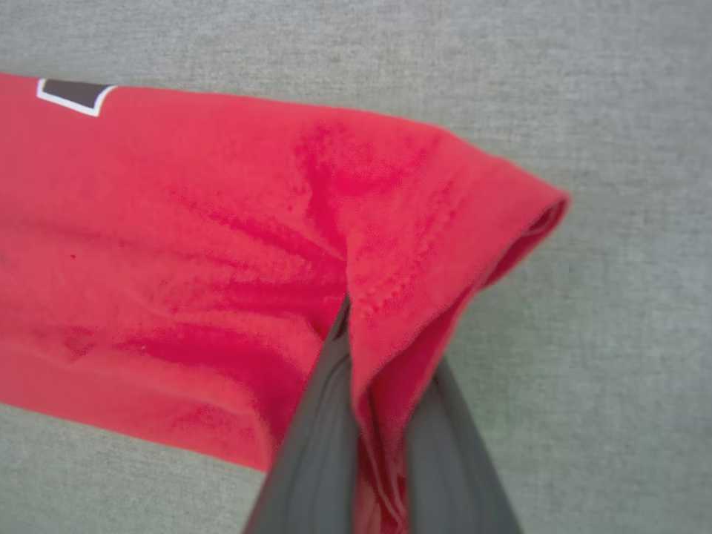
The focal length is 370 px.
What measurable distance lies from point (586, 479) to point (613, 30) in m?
0.15

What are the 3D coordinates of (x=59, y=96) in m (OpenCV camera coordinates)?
(-0.110, -0.063, 0.135)

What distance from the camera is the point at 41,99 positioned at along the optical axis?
137 millimetres

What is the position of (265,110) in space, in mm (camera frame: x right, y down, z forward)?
(-28, -49, 113)

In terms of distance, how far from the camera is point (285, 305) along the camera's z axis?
0.12 meters

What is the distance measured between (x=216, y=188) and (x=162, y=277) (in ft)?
0.13

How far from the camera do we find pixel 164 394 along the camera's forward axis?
13.3 centimetres

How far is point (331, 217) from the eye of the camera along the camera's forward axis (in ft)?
0.36

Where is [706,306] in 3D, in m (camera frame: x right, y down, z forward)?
(0.109, 0.012, 0.103)

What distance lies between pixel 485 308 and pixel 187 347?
0.342ft

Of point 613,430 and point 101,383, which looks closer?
point 613,430

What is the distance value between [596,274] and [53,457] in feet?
0.70

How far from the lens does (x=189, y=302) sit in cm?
13.0

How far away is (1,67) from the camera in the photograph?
0.498 ft

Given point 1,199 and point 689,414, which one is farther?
point 1,199

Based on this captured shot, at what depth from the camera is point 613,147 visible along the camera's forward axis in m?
0.11

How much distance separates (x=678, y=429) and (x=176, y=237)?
177 mm

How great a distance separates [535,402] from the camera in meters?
0.11

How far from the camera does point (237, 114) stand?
0.377ft

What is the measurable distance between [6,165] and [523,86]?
19.4cm
